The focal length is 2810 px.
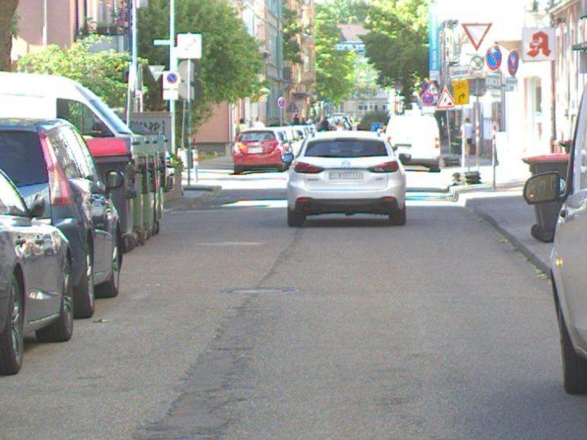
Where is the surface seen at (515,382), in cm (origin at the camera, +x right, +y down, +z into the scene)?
(133, 96, 1687)

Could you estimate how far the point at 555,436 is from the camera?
14.0 meters

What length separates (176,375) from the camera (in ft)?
57.0

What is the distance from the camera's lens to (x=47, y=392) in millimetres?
16271

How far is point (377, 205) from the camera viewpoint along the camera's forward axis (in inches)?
1659

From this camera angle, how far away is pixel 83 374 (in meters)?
17.5

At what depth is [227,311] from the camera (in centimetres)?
2286

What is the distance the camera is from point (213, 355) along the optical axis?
18.7 metres

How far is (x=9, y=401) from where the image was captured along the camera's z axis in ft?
48.3

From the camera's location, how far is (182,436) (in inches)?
545
